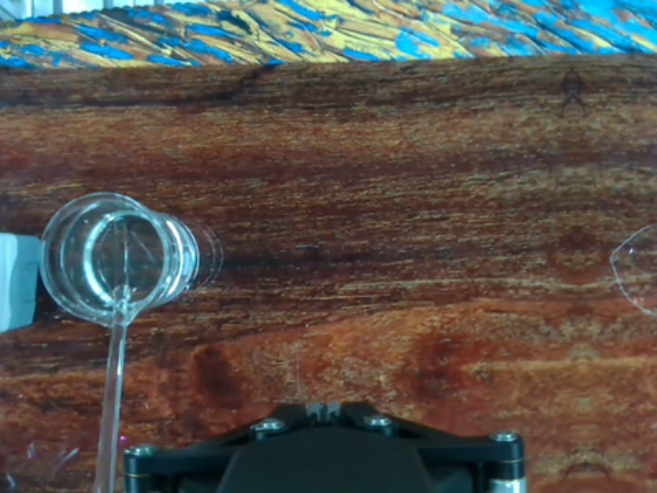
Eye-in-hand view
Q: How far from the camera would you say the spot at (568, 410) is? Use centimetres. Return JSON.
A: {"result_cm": 48.9}
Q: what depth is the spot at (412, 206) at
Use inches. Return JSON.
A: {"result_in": 19.3}
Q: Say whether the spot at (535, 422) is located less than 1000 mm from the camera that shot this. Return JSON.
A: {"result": true}
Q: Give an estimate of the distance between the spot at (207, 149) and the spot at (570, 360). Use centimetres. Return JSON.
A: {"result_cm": 33.2}
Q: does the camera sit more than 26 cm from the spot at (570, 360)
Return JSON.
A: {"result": true}
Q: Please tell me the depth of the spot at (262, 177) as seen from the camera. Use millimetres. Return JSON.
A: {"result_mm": 490}
